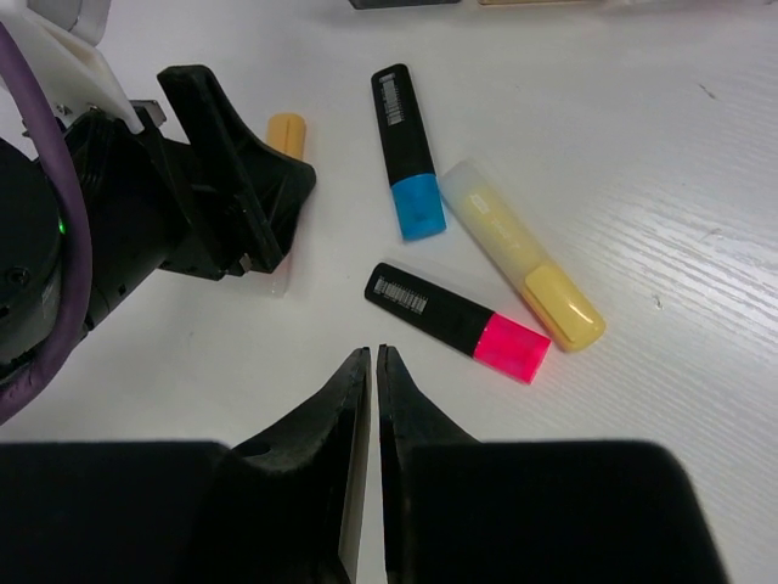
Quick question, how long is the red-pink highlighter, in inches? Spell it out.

Four inches

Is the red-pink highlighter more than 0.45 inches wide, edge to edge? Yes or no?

Yes

